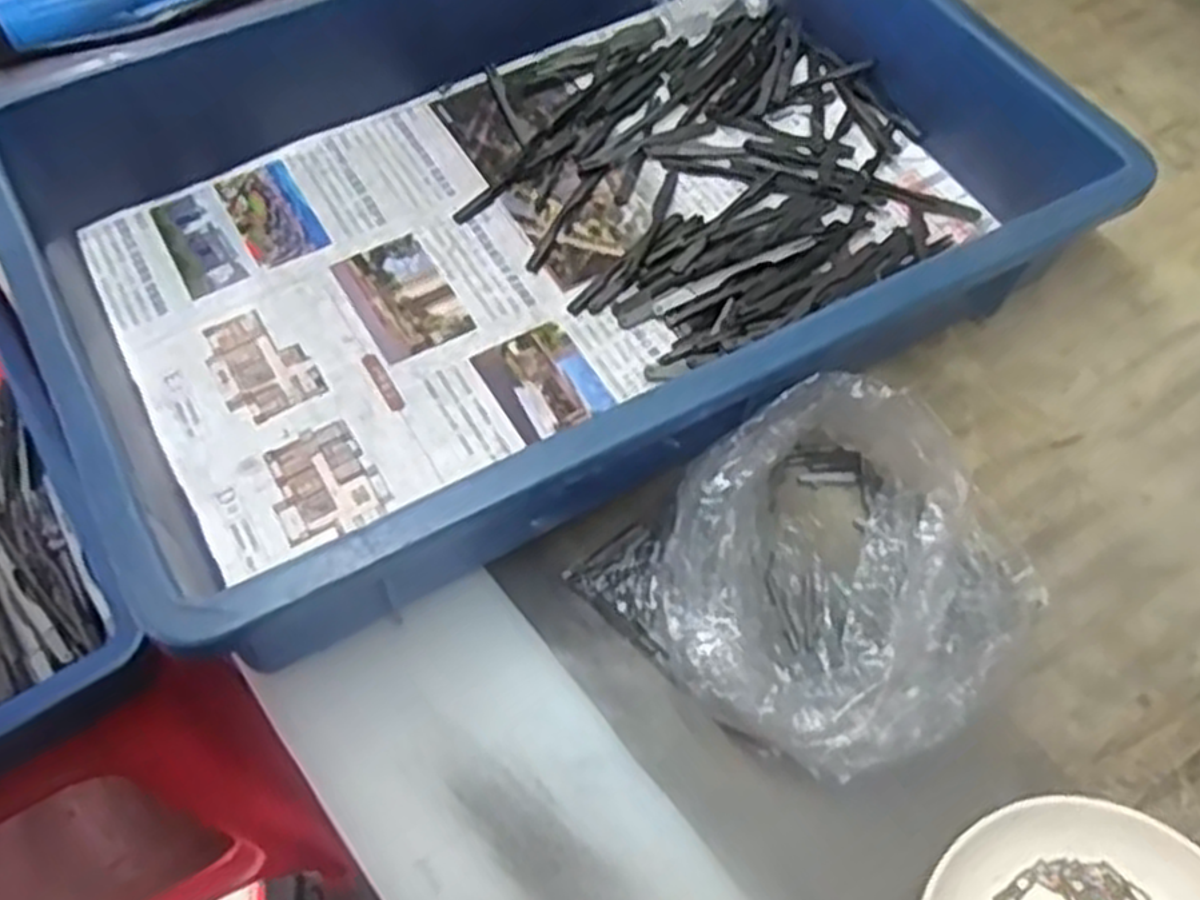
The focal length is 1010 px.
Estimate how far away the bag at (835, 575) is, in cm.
37.4
